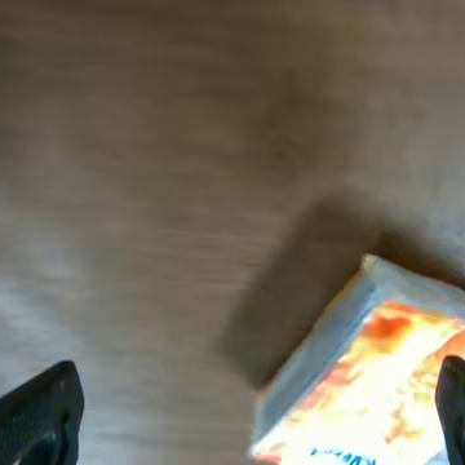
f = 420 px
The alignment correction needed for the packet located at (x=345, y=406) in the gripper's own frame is 0.027 m right and 0.034 m down.
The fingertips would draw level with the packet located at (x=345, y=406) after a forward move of 0.023 m.
